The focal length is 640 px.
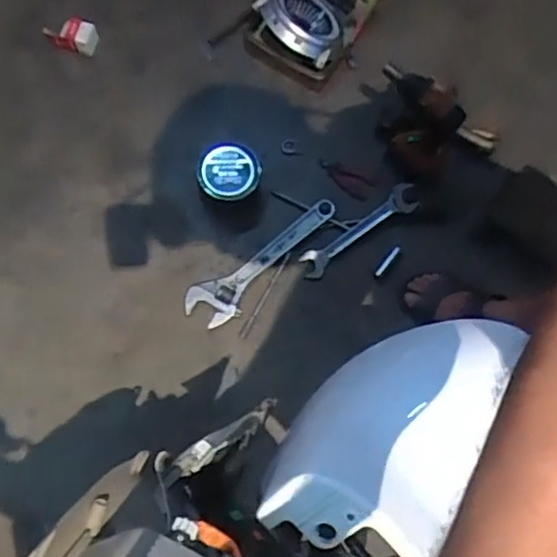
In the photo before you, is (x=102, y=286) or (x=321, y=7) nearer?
(x=102, y=286)

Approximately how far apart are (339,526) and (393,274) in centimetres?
86.5

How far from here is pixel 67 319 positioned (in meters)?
1.285

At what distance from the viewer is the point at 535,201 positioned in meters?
1.444

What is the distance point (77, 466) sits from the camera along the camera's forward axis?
46.33 inches

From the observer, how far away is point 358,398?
0.727m

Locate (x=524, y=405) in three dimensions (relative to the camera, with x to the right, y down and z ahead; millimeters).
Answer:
(127, 65, 337)

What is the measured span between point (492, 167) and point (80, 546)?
1.185 m

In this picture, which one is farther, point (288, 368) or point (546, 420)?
point (288, 368)

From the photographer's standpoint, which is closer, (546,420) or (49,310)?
(546,420)

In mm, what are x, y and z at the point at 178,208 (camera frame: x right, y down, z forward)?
(-230, -162, 1463)

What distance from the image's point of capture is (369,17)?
1.510 metres

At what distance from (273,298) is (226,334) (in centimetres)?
12.6

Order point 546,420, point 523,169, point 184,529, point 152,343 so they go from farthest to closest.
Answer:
point 523,169
point 152,343
point 184,529
point 546,420

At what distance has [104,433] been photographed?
119.7cm

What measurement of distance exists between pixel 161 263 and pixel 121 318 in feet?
0.468

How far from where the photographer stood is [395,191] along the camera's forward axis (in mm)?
1392

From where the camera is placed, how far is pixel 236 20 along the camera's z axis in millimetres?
1745

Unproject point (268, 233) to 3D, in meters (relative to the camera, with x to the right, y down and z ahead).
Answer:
(-0.024, -0.099, 1.422)

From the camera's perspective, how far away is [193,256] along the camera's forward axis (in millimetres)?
1358

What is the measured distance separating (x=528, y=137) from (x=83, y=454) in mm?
1146

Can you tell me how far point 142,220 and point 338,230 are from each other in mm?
437

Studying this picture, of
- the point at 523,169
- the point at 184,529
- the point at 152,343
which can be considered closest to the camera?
the point at 184,529
